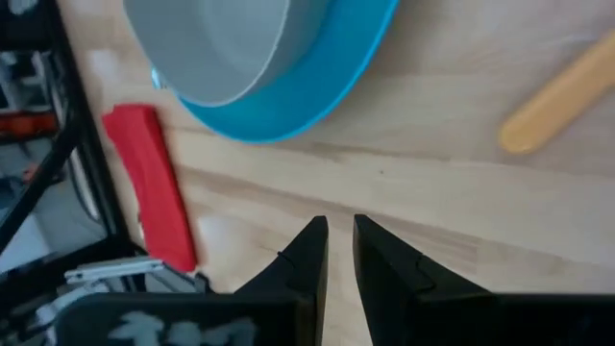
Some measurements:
Question: Should someone behind the camera, looking the same way, grab the orange handle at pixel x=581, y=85 with their right or left hand if they want to reach across their body?
Answer: left

Question: Which vertical rule-of-thirds line is the orange handle farther from: right or left?
Answer: left

